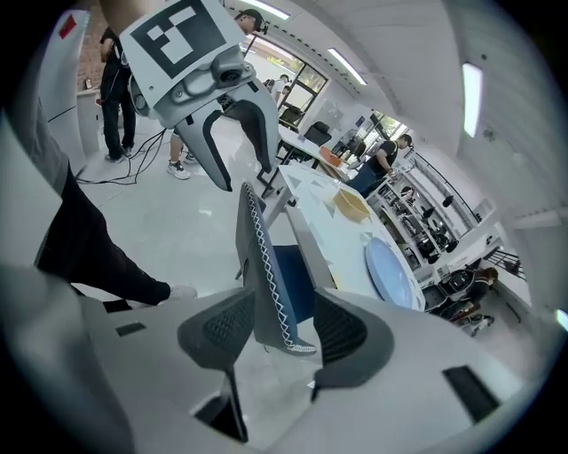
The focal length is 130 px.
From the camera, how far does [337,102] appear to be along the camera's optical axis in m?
3.381

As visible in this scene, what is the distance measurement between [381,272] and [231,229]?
108.2 cm

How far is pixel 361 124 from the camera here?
405.9 cm

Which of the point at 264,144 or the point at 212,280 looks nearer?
the point at 264,144

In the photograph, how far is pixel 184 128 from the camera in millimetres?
92

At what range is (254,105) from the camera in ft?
0.376

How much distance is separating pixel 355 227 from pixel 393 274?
0.206 metres

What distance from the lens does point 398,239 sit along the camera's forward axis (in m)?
1.732

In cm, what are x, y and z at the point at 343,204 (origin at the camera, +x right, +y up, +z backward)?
(21.3, 6.5, -45.1)

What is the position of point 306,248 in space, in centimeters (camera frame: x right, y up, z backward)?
(9.8, -11.4, -57.0)

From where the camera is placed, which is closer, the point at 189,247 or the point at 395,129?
the point at 189,247

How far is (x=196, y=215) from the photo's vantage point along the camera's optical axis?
1.007 metres

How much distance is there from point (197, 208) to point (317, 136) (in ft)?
7.735

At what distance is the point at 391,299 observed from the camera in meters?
0.252

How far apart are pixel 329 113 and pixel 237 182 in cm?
441.6

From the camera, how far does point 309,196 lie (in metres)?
0.425

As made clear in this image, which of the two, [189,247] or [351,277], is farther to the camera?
[189,247]

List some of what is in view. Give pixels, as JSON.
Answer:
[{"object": "backrest", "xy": [262, 265]}]
